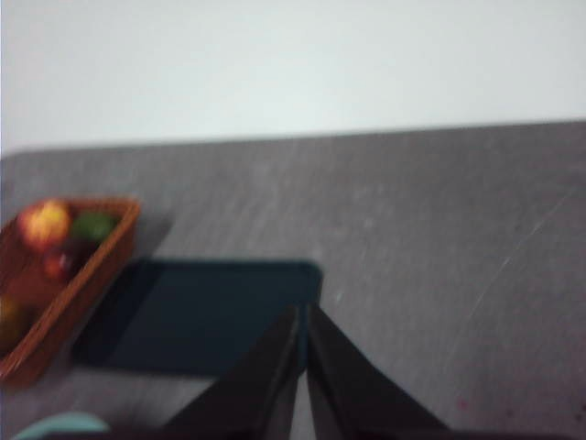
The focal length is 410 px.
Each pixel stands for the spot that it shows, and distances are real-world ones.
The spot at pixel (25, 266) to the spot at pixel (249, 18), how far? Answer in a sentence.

Measured in 3D, the distance from the spot at pixel (25, 266) to the spot at pixel (249, 18) is 20 inches.

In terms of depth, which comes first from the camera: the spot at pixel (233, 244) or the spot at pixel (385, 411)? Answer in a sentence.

Comparing the spot at pixel (233, 244) and the spot at pixel (385, 411), the smaller distance from the camera belongs to the spot at pixel (385, 411).

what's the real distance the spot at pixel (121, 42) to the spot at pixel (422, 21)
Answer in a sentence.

Measured point to point, the spot at pixel (121, 42) and the spot at pixel (422, 21) are 20 inches apart.

